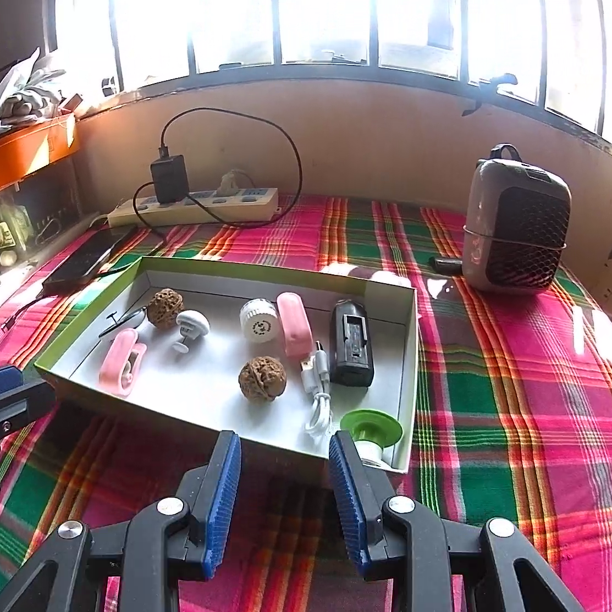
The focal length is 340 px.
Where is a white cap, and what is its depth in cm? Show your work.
Pixel: (260, 323)
Endpoints: (254, 299), (264, 341)
Size in the image = sqrt((264 - 254)^2 + (341 - 299)^2) = 43 px
Real size ≈ 3.1 cm
Distance from the camera = focal length * real size / size in the image = 340 * 3.1 / 43 = 24.5 cm
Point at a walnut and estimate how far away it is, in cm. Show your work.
Pixel: (263, 375)
Endpoints: (239, 376), (286, 380)
Size in the image = sqrt((286 - 239)^2 + (380 - 376)^2) = 47 px
Real size ≈ 2.8 cm
Distance from the camera = focal length * real size / size in the image = 340 * 2.8 / 47 = 20.3 cm
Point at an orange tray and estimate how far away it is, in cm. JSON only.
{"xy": [25, 157], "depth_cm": 32.8}
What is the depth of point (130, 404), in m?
0.169
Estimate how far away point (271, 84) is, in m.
0.379
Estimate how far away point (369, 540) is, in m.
0.069
